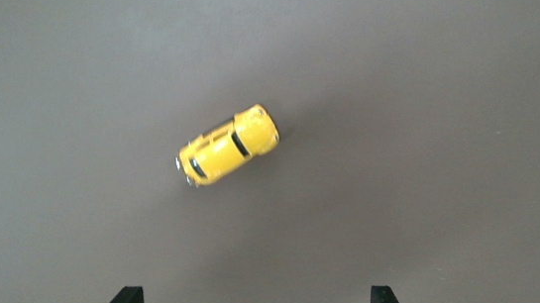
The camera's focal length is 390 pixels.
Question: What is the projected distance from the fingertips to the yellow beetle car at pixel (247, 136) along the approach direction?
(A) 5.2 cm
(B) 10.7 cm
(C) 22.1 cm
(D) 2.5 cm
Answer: C

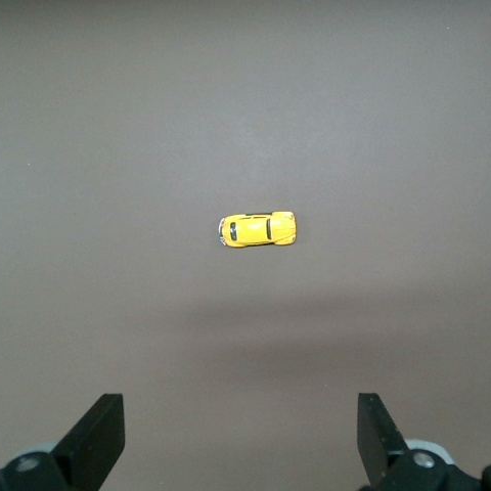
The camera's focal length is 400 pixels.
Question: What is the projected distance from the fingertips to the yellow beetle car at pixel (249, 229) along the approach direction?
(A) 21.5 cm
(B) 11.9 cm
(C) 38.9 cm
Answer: C

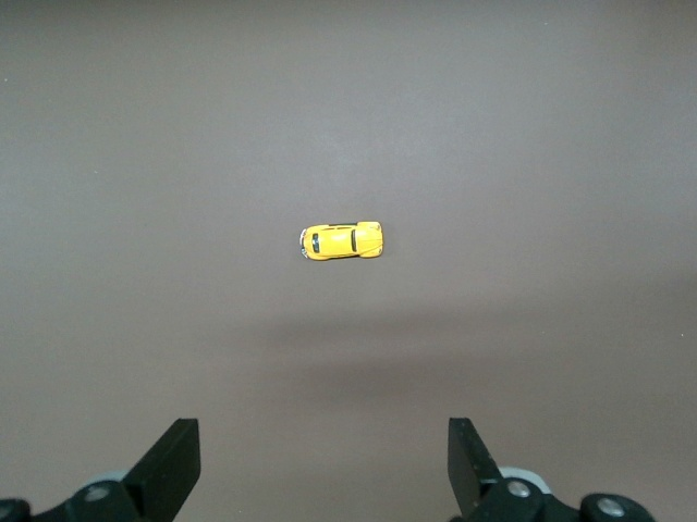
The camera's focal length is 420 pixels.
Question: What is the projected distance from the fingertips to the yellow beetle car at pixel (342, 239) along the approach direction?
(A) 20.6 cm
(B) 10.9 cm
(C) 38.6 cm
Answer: C

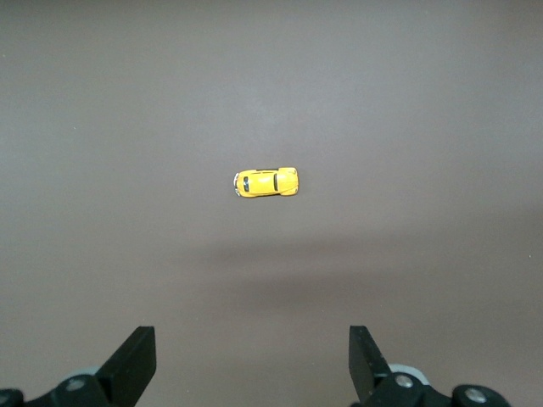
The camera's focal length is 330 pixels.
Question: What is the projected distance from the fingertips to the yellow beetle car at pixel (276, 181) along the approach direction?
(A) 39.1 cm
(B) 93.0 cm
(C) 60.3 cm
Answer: A

